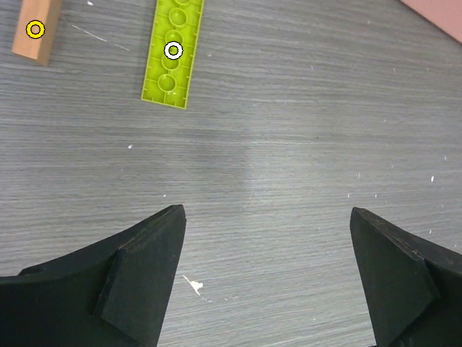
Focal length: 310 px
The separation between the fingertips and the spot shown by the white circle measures 153 millimeters.
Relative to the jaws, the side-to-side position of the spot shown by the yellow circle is 139 millimeters left.
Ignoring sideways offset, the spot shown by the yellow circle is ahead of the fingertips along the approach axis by 105 millimeters.
